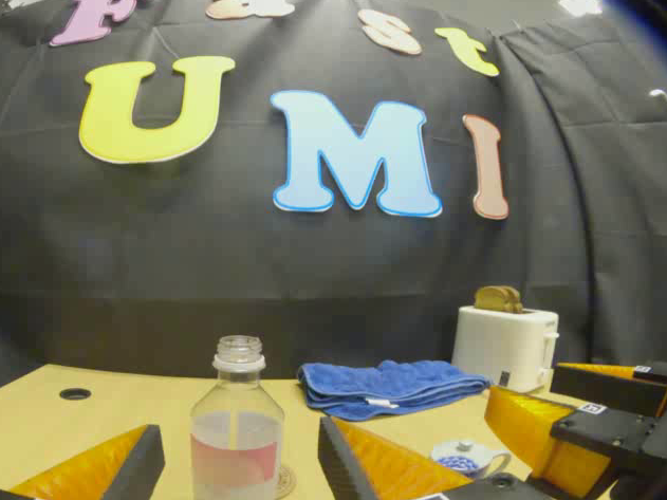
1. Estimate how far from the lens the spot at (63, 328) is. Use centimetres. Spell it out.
forty-nine centimetres
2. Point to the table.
(19, 431)
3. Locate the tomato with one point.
can't see any tomato
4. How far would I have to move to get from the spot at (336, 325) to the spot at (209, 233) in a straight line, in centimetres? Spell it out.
thirty-three centimetres
